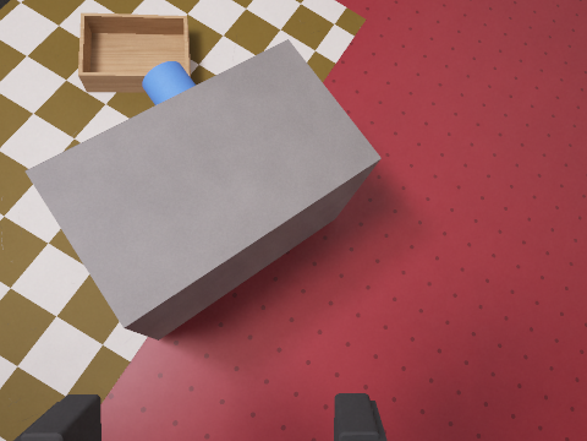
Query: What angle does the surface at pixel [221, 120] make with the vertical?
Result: 90 deg
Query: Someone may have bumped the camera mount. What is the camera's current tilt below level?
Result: 72 deg
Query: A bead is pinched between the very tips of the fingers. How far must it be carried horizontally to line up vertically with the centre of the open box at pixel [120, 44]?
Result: 228 mm
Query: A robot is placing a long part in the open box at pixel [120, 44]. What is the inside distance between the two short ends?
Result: 63 mm
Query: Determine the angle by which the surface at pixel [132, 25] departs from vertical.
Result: 0 deg
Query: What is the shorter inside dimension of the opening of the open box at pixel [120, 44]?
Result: 43 mm
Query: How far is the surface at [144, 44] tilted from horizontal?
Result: 0 deg
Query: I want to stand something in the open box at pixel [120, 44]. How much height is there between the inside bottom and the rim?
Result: 17 mm
